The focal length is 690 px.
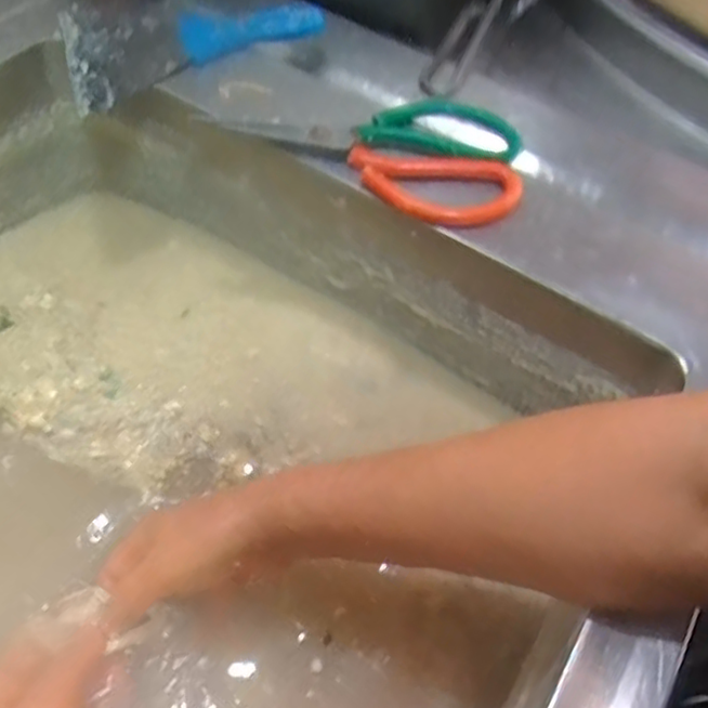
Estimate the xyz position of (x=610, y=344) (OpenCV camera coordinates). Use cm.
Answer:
(14.6, -0.5, 39.3)

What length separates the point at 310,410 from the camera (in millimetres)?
501

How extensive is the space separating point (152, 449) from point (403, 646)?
21.2 centimetres

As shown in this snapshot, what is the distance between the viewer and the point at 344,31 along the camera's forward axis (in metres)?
0.546

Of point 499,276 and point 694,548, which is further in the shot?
point 499,276

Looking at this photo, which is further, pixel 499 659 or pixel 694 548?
pixel 499 659

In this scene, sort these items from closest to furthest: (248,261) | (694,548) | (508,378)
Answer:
(694,548)
(508,378)
(248,261)

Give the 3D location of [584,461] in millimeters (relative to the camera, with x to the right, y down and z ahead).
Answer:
(90, 42, 271)

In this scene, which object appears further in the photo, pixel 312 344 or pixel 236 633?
pixel 312 344

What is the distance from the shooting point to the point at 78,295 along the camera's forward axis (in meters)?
0.528

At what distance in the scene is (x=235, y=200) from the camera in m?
0.522

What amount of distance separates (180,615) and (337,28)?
440 millimetres

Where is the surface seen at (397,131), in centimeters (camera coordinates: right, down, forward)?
(2.7, -13.9, 43.2)

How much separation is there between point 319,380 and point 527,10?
41.7 centimetres

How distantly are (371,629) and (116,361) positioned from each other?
26.1cm

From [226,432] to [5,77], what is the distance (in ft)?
0.933

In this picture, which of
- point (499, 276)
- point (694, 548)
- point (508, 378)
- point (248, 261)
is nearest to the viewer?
point (694, 548)

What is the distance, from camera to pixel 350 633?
427mm

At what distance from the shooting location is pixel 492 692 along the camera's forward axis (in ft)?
1.334

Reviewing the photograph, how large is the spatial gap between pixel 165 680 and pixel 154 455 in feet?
0.475

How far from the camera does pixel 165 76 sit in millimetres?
461

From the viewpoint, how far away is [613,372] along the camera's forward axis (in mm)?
409

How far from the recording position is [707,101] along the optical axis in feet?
1.980
